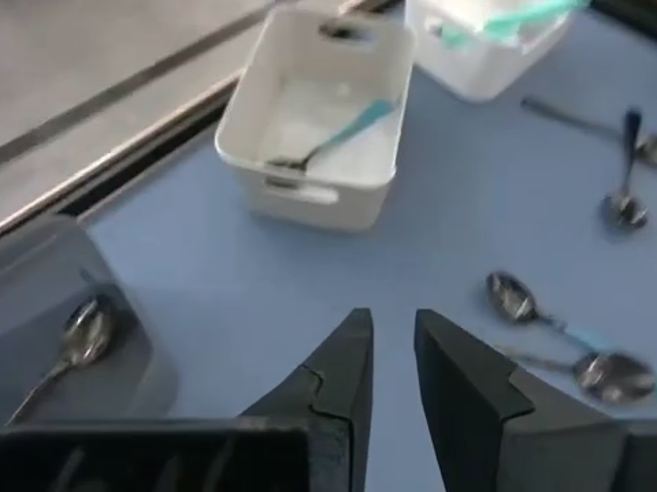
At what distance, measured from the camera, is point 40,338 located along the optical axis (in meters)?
0.347

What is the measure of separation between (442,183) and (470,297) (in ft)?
0.389

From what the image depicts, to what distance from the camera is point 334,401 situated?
6.2 centimetres

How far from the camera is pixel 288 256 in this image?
38.5 cm

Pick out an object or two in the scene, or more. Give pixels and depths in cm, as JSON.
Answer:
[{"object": "spoon", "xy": [80, 335], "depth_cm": 33.2}]

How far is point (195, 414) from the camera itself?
322mm

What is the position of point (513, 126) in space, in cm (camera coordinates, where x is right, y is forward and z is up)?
(19.8, 46.2, 12.8)

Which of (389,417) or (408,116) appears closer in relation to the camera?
(389,417)

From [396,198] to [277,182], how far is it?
12.1cm

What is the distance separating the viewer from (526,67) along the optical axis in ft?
1.588

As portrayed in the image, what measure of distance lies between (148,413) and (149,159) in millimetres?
231

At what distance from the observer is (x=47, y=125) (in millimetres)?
1564

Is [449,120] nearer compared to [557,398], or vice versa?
[557,398]

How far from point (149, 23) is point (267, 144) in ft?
5.685

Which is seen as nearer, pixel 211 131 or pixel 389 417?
pixel 389 417

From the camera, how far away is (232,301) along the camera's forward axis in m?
0.364

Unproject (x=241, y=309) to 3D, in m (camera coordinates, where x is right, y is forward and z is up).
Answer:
(-0.069, 0.361, -0.051)

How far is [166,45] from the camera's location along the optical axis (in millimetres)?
1769
